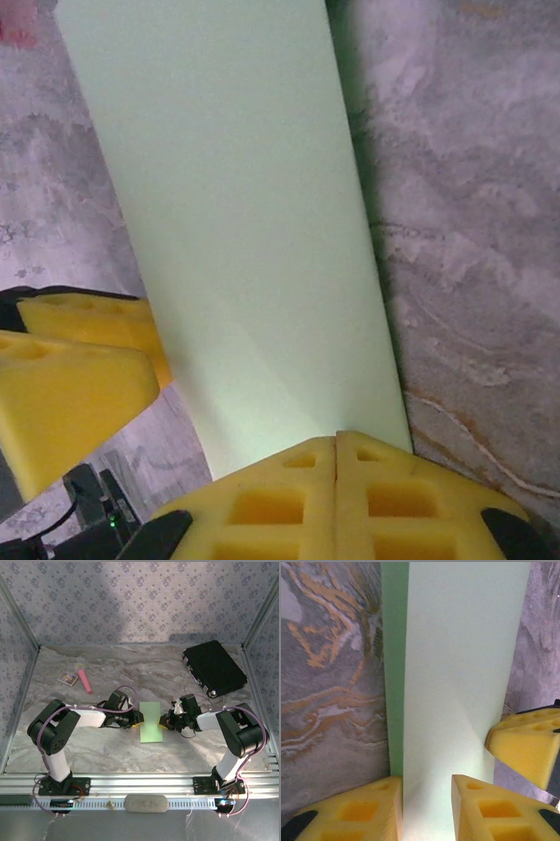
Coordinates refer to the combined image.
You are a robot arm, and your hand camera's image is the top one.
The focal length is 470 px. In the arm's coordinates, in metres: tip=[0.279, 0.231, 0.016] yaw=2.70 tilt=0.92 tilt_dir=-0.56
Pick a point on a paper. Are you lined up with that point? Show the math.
Paper: at (234, 206)
Going straight down, the gripper lands at: (352, 449)
Error right in the image ~ -0.024 m
Error up in the image ~ 0.047 m
Image right, in the arm's axes = (cos(yaw), sin(yaw)) = (cos(2.70), sin(2.70)) = (-0.904, 0.427)
Image up, in the arm's axes = (-sin(yaw), cos(yaw)) = (-0.427, -0.904)
Move = error right * image right + error up * image up = -0.024 * (-0.904, 0.427) + 0.047 * (-0.427, -0.904) = (0.002, -0.053) m
Goal = tip + move = (0.279, 0.231) + (0.002, -0.053) = (0.281, 0.178) m
Distance to move = sqrt(0.002**2 + (-0.053)**2) = 0.053 m
Lined up (within 0.02 m)? 0.053 >= 0.02, so no
